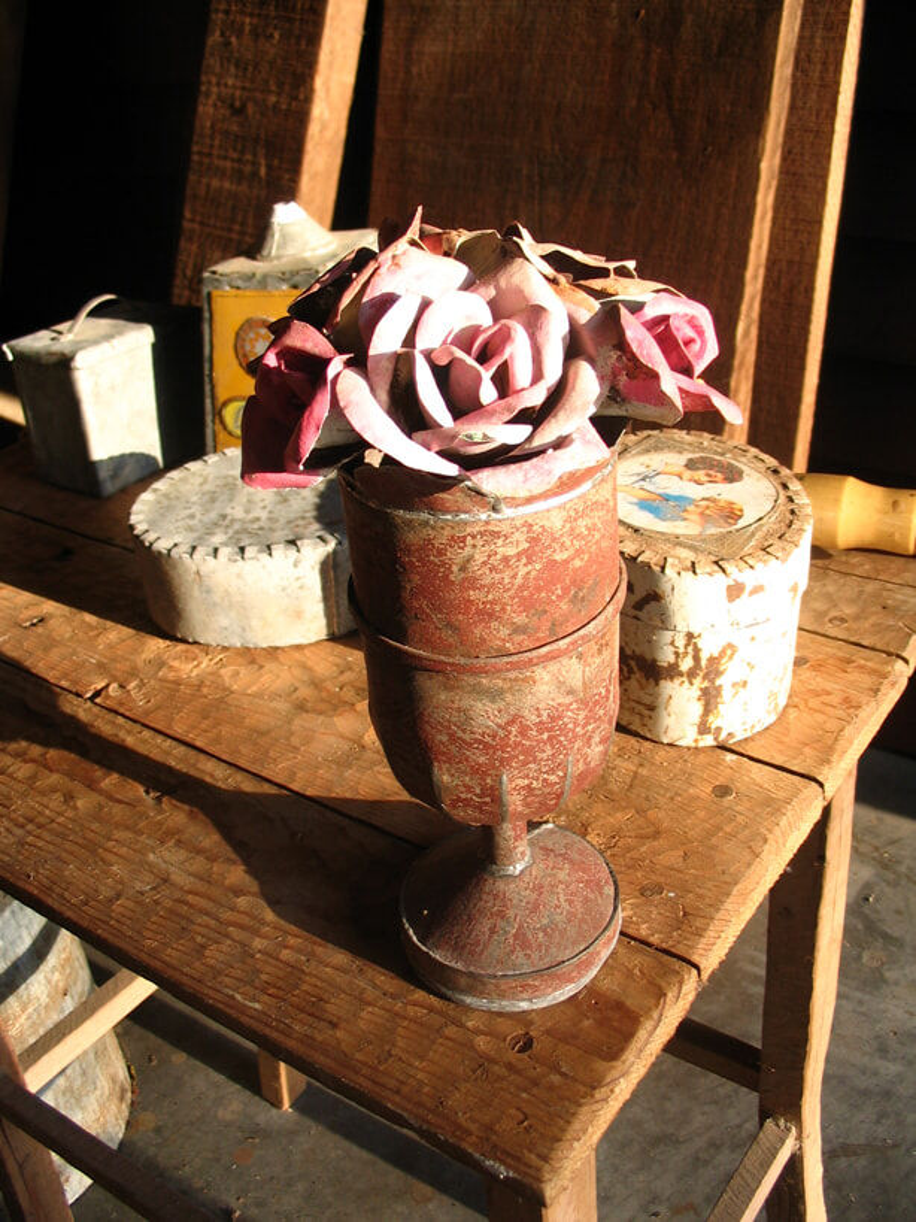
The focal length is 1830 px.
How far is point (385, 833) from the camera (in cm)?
72.6
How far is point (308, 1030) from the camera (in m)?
0.635
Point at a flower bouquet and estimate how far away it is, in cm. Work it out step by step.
Location: (487, 558)
Endpoints: (463, 230), (510, 1006)
Apparent size = √((510 − 463)² + (1006 − 230)²) = 777 px
Actual size ≈ 24.1 cm
Depth = focal length × actual size / apparent size = 1830 × 24.1 / 777 = 56.8 cm
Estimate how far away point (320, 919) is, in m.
0.682
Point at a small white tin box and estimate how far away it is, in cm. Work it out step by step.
Location: (707, 585)
Endpoints: (707, 436), (707, 743)
Apparent size = 743 − 436 = 307 px
Actual size ≈ 12.4 cm
Depth = focal length × actual size / apparent size = 1830 × 12.4 / 307 = 73.9 cm
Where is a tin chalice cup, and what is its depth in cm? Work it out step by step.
Location: (493, 718)
Endpoints: (466, 485), (519, 1009)
Apparent size = √((519 − 466)² + (1009 − 485)²) = 527 px
Actual size ≈ 17.1 cm
Depth = focal length × actual size / apparent size = 1830 × 17.1 / 527 = 59.4 cm
